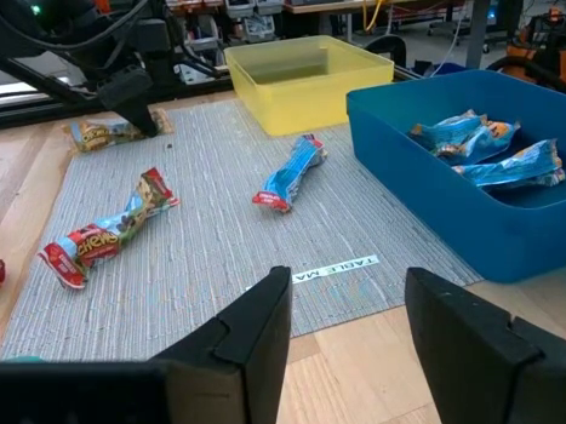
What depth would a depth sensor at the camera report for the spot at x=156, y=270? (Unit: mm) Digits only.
309
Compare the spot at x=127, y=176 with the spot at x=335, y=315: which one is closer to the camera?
spot at x=335, y=315
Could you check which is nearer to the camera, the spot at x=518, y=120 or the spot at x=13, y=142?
spot at x=518, y=120
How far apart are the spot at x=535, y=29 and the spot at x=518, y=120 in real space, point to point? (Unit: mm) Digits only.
2593
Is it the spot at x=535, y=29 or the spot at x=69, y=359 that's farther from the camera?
spot at x=535, y=29
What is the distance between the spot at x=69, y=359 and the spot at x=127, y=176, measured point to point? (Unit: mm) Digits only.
246
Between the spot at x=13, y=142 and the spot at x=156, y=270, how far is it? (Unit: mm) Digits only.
419
